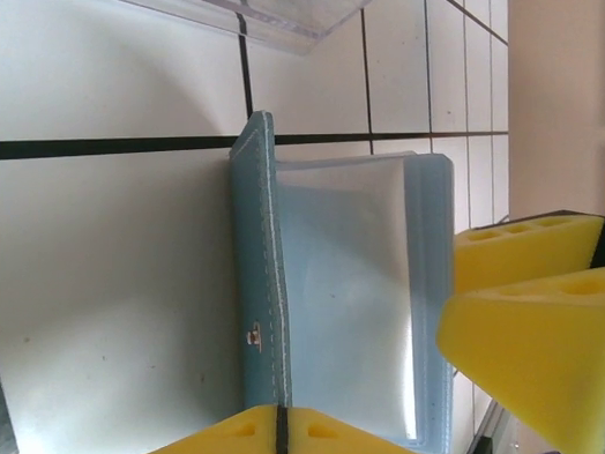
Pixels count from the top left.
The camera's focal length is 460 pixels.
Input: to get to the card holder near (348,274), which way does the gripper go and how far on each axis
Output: right 2.0 centimetres; up 0.8 centimetres; forward 5.3 centimetres
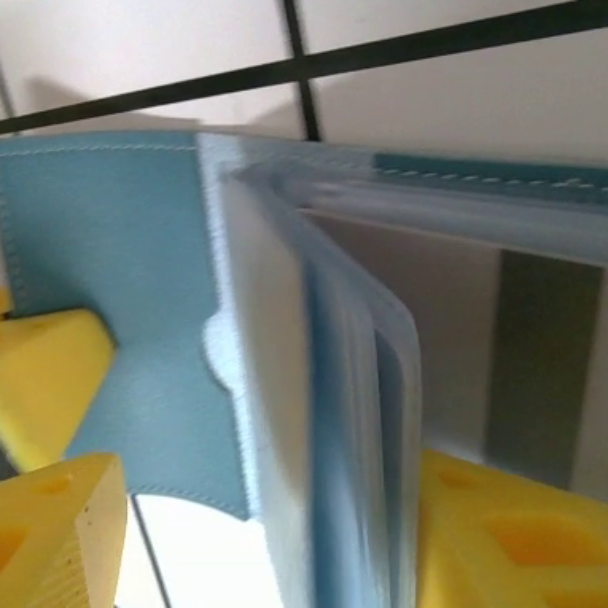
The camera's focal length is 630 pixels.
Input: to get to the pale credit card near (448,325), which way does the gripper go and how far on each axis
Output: right 2.9 centimetres; up 2.1 centimetres; forward 1.1 centimetres
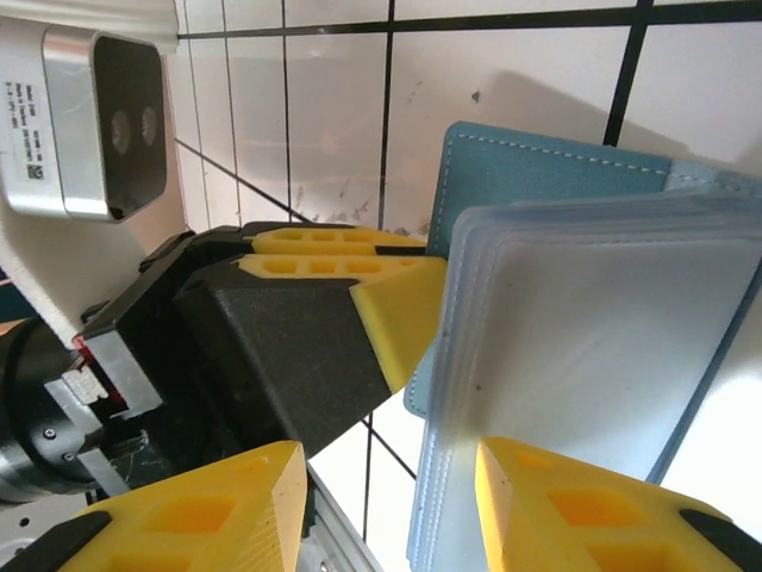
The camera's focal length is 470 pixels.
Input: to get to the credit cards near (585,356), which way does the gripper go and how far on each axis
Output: right 3.8 centimetres; up 1.9 centimetres; forward 0.9 centimetres
